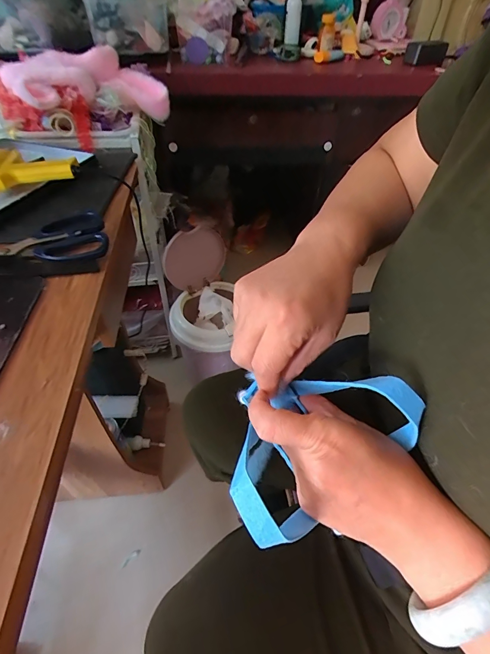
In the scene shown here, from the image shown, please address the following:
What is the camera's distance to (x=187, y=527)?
2.732 ft

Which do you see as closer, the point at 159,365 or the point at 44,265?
the point at 44,265

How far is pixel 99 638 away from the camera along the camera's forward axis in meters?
0.68

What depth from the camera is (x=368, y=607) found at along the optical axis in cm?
32.3

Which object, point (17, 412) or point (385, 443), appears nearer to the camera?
point (385, 443)

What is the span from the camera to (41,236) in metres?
0.39

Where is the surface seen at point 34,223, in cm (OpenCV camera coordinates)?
(-26.1, -12.8, 42.4)

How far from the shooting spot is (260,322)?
22.6 cm

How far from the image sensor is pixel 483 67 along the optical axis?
228 millimetres

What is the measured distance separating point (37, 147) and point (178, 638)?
742 millimetres

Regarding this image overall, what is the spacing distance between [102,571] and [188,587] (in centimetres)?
51.1

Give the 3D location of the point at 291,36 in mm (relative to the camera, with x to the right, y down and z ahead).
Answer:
(135, -852, 1004)

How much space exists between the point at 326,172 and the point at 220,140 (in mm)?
358

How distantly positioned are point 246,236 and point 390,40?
33.99 inches

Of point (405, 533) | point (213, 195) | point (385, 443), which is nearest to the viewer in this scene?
point (405, 533)

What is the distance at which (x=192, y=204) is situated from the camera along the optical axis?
4.398ft

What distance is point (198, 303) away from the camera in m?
0.97

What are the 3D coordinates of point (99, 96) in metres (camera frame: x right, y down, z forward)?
(-0.302, -0.478, 0.709)

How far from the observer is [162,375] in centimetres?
112.4

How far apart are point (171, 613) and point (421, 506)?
0.33 m

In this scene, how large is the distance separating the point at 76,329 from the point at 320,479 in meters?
0.24

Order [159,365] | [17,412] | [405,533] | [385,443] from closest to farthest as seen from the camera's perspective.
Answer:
[405,533] → [385,443] → [17,412] → [159,365]
